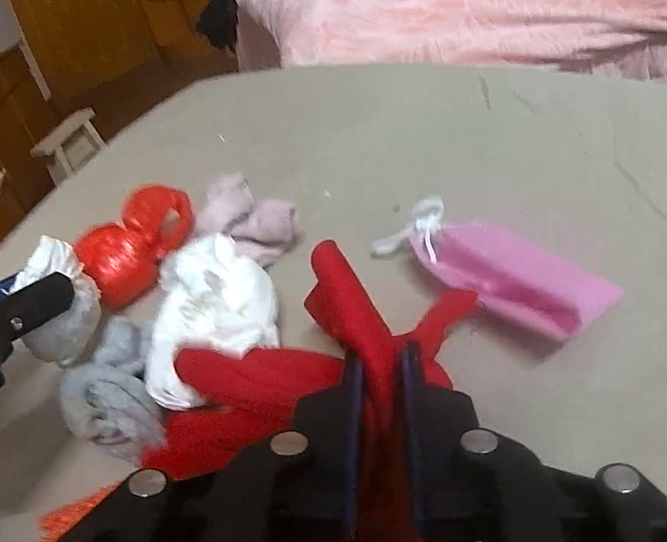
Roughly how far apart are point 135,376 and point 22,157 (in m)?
1.927

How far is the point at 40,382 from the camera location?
0.227 metres

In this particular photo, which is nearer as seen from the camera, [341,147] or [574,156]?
[574,156]

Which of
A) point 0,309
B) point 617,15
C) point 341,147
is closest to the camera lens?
point 0,309

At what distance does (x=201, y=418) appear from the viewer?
15.6 cm

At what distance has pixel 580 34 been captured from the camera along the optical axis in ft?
1.722

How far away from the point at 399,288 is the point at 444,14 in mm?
491

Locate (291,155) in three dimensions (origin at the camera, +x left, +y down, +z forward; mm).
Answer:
(31, -81, 321)

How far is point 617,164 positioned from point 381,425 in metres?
0.213

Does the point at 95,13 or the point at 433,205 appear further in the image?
the point at 95,13

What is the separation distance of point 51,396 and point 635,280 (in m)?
0.299

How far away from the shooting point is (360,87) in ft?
1.230

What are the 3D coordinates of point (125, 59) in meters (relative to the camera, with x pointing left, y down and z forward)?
(1.660, -1.590, 3.052)

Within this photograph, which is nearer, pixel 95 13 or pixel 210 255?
pixel 210 255

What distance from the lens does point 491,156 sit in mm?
257

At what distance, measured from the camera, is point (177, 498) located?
0.228 feet

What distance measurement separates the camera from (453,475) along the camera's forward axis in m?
0.072

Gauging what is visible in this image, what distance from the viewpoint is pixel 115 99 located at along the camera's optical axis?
2.664 meters

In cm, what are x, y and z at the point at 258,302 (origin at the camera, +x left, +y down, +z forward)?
(3.0, 1.3, 18.5)

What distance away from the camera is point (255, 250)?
0.765 ft

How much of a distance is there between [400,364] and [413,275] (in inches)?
4.07

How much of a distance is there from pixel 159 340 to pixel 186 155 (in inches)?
9.52

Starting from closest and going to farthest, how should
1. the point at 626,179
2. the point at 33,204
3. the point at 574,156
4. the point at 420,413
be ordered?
the point at 420,413, the point at 626,179, the point at 574,156, the point at 33,204
